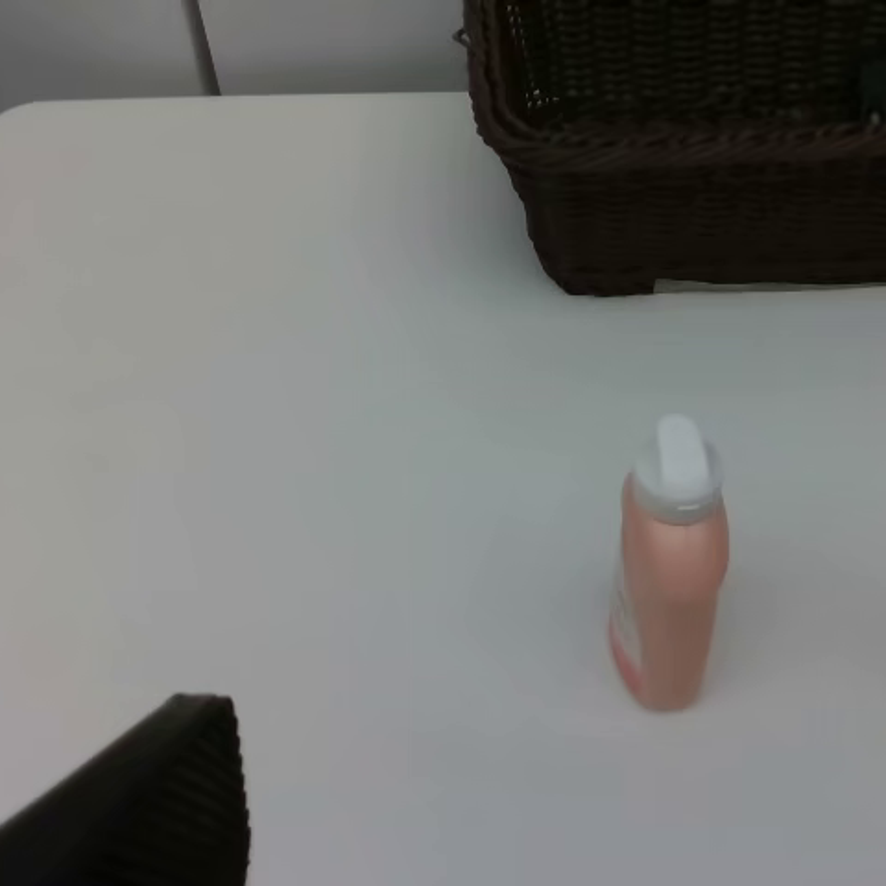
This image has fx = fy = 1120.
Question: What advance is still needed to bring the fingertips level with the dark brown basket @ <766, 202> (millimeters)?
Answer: 384mm.

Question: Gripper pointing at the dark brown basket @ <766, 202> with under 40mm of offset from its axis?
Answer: No.

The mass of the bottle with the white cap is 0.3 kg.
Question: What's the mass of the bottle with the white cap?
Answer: Its mass is 0.3 kg.

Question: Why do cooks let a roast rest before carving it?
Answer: Resting lets the juices settle back through the meat, so less runs out when it's sliced.

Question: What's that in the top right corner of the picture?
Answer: It's a dark brown woven basket.

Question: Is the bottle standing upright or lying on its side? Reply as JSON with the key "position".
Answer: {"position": "upright"}

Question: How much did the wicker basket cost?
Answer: I can't tell the basket's price from this photo.

